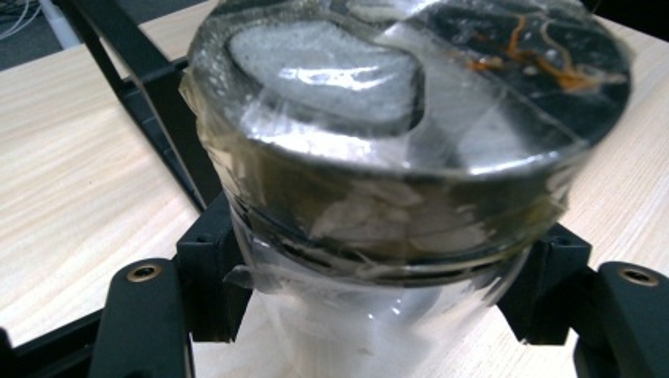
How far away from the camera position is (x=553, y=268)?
7.1 cm

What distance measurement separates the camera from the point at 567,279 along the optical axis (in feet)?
0.24

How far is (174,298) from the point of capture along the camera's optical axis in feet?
0.20

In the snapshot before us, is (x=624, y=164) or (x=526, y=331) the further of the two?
(x=624, y=164)

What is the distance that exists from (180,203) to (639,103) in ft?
1.49

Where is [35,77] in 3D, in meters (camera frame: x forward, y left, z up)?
(0.362, 0.318, 0.119)

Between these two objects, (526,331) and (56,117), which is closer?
(526,331)

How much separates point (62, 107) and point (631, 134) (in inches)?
21.71

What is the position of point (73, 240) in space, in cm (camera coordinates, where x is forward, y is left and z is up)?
(25.2, 19.4, -3.8)

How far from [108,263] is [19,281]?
5.6cm

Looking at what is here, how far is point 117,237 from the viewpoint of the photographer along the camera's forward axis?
25.4 centimetres

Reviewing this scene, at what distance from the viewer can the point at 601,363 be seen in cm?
6.4

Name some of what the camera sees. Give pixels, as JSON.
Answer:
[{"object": "clear jar", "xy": [395, 181]}]

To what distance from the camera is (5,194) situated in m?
0.27

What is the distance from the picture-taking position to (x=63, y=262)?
24.1 centimetres

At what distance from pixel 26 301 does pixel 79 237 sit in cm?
5.0

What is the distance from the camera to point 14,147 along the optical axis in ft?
1.00
